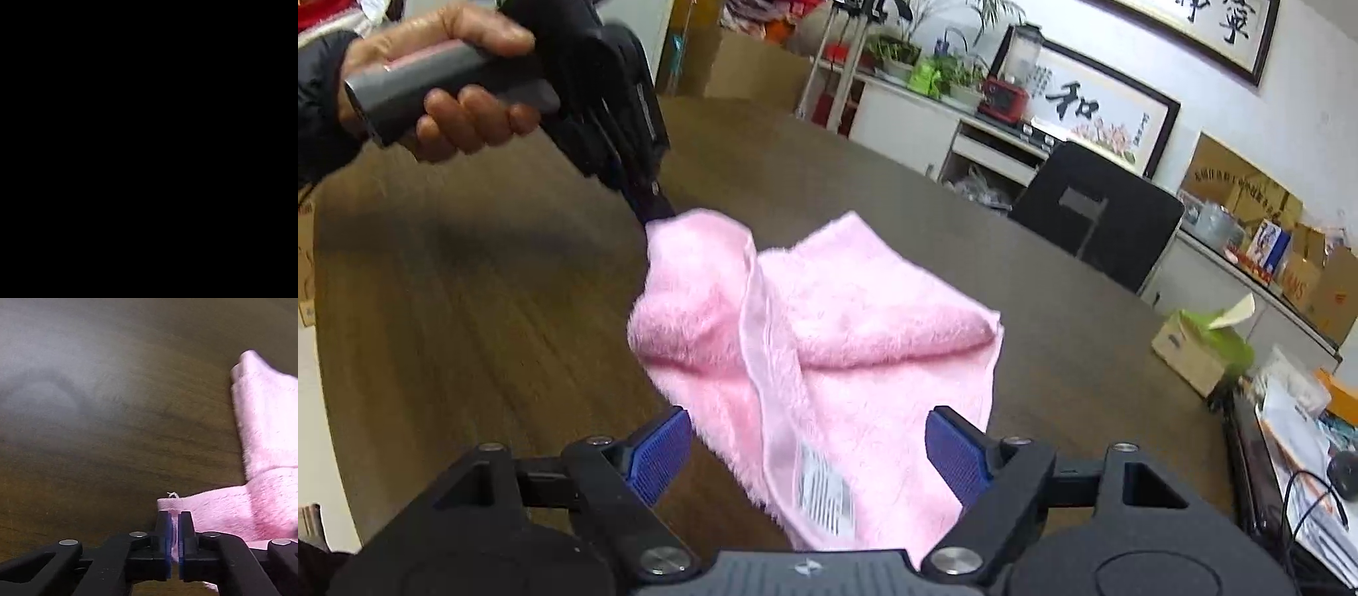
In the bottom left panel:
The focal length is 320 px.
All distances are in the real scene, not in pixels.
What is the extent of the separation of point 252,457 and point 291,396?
3.52 inches

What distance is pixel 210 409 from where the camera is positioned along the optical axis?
0.785 feet

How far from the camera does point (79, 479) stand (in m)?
0.174

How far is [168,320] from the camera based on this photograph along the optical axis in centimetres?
27.1

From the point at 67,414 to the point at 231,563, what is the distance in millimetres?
140

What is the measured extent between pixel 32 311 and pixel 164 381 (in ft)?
0.380

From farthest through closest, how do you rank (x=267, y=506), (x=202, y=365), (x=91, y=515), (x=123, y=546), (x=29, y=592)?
1. (x=202, y=365)
2. (x=267, y=506)
3. (x=91, y=515)
4. (x=123, y=546)
5. (x=29, y=592)

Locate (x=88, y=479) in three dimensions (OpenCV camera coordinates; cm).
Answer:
(-3.4, 1.8, 17.6)

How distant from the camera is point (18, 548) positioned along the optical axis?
5.68 inches

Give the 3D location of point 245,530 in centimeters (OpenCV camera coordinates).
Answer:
(6.0, 5.2, 18.9)

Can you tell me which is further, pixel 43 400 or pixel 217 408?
pixel 217 408

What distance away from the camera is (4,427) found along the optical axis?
169 mm

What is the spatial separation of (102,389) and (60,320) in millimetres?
69

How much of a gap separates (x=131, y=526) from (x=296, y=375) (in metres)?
0.257

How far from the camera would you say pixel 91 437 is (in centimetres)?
18.9

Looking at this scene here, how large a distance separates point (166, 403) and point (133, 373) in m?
0.033

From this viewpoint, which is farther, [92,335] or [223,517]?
[92,335]

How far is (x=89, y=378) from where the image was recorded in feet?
0.682

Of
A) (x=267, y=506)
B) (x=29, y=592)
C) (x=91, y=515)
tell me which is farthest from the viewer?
(x=267, y=506)

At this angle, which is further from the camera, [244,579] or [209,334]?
[209,334]

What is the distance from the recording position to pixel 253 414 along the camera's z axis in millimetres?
237

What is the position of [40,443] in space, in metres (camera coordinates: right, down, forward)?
(-0.062, -0.002, 0.174)

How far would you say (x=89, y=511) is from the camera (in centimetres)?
16.8
